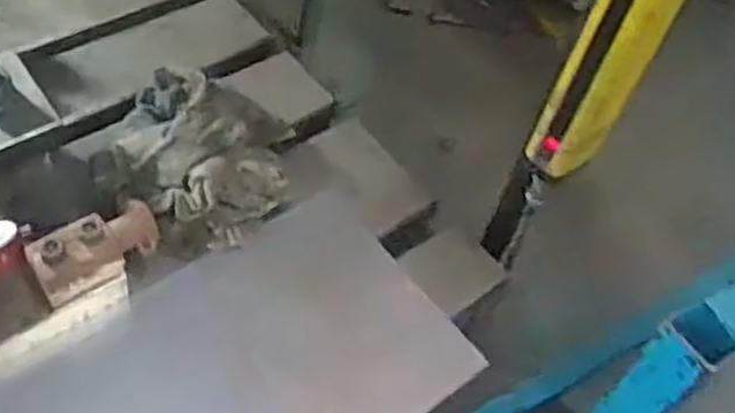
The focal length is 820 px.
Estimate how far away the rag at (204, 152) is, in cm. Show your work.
Edges: (139, 93), (286, 205)
Actual span ≈ 15.9 cm
Span in the image = √((286 − 139)² + (205 − 93)²) = 185 px
Distance = focal length × actual span ÷ span in the image = 820 × 15.9 ÷ 185 = 70.5 cm
